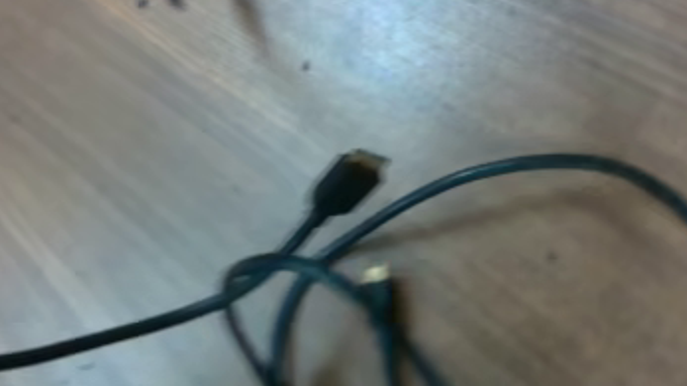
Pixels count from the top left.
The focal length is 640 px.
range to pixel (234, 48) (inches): 13.4
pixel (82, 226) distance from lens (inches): 14.7
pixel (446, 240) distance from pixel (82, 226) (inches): 8.7
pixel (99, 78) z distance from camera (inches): 15.1
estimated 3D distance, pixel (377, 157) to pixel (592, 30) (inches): 4.0
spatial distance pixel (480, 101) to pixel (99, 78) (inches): 9.2
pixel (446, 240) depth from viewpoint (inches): 10.6
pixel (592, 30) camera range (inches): 10.1
